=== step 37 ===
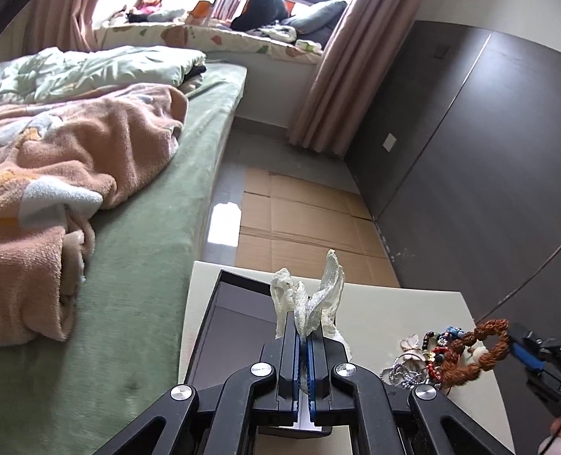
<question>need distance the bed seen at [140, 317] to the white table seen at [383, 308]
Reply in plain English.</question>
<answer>Close to 284 mm.</answer>
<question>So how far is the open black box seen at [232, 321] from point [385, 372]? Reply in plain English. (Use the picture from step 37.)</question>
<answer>Roughly 177 mm in a straight line.</answer>
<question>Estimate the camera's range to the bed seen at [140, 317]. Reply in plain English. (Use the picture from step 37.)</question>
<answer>207 mm, roughly.</answer>
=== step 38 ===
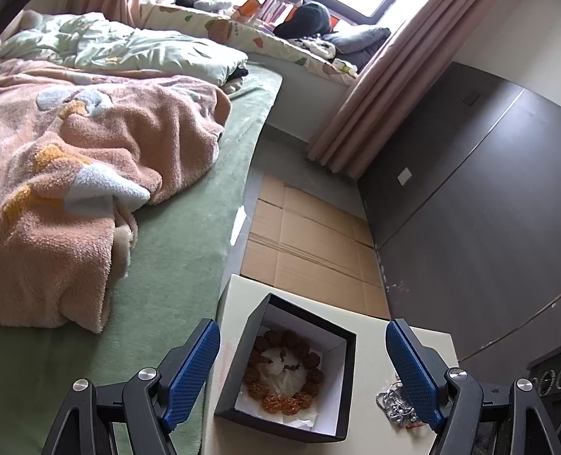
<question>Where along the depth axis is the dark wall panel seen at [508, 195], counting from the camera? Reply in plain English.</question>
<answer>653 mm, roughly.</answer>
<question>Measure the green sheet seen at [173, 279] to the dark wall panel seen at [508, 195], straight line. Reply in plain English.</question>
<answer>Around 1024 mm.</answer>
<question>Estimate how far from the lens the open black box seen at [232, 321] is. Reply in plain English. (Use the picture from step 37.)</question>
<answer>Estimated at 231 mm.</answer>
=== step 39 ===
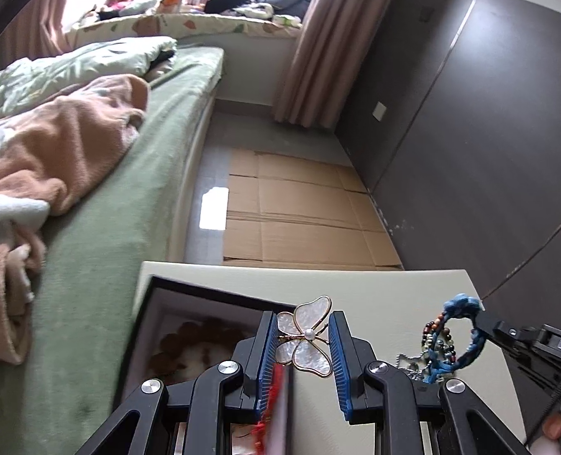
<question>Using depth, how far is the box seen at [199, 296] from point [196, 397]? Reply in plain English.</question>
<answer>~112 mm</answer>
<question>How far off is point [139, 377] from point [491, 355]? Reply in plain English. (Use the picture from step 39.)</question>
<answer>It's about 393 mm.</answer>
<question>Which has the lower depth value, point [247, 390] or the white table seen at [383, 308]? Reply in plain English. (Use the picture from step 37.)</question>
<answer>That would be point [247, 390].</answer>
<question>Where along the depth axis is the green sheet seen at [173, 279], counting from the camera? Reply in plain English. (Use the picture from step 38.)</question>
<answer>Somewhere near 259 mm.</answer>
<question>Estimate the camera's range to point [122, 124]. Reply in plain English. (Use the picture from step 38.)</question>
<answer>That's 272 mm.</answer>
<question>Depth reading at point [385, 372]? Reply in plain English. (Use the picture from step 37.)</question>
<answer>Around 235 mm.</answer>
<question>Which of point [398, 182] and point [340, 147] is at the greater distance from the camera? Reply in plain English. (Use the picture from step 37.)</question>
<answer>Point [340, 147] is the more distant one.</answer>
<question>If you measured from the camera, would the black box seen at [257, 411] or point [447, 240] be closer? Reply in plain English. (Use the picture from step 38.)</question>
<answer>It looks like the black box seen at [257, 411] is nearer.</answer>
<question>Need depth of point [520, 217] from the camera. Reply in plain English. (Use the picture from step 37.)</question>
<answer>That's 510 mm.</answer>
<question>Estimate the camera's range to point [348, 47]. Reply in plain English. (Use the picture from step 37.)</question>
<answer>Approximately 1142 mm.</answer>
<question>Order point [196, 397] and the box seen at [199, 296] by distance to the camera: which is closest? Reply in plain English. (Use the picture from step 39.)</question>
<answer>Closer: point [196, 397]</answer>
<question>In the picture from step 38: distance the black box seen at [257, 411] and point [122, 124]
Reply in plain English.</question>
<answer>Looks like 364 mm.</answer>
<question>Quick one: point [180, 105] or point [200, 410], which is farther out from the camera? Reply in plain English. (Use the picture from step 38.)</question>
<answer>Point [180, 105] is farther.</answer>
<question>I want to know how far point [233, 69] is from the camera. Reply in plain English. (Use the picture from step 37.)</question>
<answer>I'd estimate 1111 mm.</answer>
